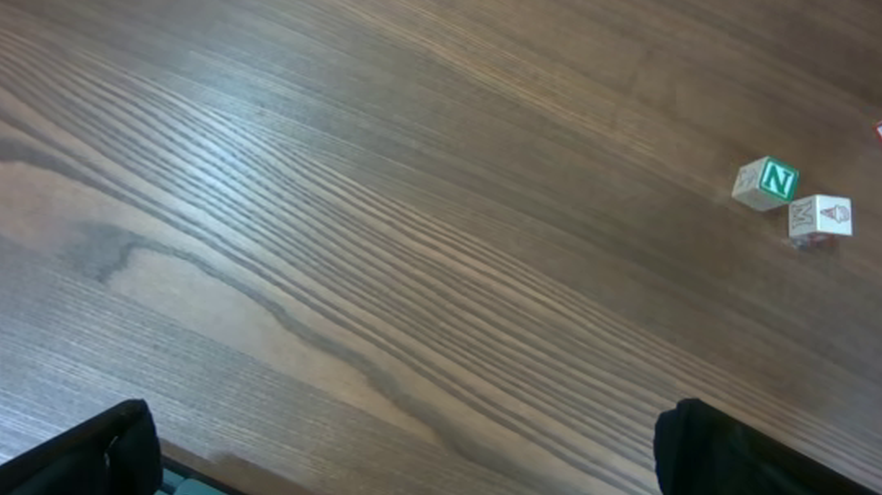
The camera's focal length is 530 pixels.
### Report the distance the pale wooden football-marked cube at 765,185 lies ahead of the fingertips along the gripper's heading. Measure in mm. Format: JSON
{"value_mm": 316}

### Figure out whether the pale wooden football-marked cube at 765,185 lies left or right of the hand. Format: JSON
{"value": "right"}

